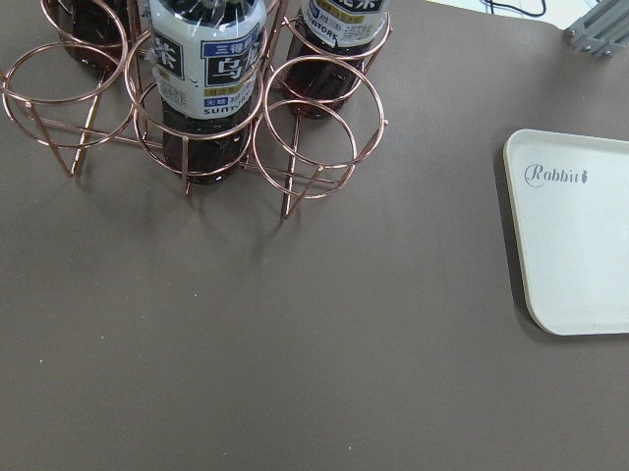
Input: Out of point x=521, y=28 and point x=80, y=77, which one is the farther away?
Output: point x=521, y=28
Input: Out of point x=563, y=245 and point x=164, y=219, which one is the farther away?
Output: point x=563, y=245
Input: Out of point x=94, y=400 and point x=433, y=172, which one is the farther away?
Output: point x=433, y=172
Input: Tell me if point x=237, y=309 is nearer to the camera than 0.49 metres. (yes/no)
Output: yes
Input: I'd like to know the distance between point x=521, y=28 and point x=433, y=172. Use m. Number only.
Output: 0.244
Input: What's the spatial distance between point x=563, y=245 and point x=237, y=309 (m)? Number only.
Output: 0.348
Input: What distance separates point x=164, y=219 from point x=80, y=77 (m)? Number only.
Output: 0.145
